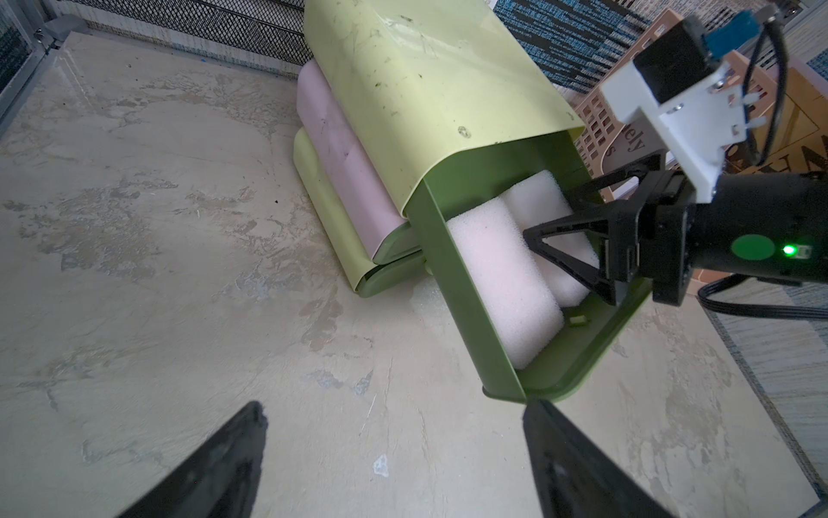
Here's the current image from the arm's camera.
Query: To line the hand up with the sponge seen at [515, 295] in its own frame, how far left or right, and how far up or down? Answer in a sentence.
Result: The alignment correction needed for the sponge seen at [515, 295] in gripper coordinates is 8.7 cm to the right and 3.9 cm down.
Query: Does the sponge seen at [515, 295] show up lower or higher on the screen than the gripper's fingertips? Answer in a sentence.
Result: In the image, the sponge seen at [515, 295] appears higher than the gripper's fingertips.
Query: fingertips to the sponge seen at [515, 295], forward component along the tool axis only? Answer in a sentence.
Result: Moving straight along its axis, the tool tip reaches the level of the sponge seen at [515, 295] after 11.9 cm.
